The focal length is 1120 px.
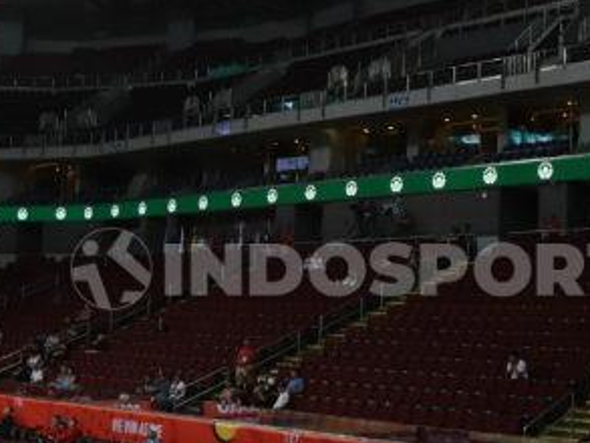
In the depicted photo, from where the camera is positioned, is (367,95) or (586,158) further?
(367,95)

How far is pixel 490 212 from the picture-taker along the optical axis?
1173 inches

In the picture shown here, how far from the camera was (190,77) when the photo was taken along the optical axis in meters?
45.5

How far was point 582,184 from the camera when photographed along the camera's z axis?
2873cm

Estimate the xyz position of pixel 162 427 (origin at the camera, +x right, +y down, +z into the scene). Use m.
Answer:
(-2.51, 3.96, 22.14)

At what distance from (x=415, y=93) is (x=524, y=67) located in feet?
12.5

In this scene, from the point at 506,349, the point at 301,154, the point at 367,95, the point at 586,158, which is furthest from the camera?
the point at 301,154

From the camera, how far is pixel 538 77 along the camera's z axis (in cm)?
2804

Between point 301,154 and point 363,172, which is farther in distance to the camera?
point 301,154

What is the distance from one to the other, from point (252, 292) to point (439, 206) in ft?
19.1

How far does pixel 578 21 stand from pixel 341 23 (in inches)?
600

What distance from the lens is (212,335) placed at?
2911 centimetres

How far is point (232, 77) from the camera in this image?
1723 inches

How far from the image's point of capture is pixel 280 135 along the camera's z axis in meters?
37.6

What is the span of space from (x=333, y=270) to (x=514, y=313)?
8046mm

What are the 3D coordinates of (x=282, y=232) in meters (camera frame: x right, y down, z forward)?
(-0.35, 0.34, 35.82)

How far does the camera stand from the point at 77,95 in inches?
1880

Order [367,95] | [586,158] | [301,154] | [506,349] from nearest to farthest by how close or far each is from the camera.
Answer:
[506,349] → [586,158] → [367,95] → [301,154]

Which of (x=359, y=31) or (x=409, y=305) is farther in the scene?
(x=359, y=31)

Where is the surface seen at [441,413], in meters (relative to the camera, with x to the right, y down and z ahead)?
(2.59, 3.38, 19.64)

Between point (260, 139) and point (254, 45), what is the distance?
8.97 metres

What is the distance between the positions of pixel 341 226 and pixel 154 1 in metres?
17.5

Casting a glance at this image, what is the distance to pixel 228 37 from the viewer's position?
1923 inches
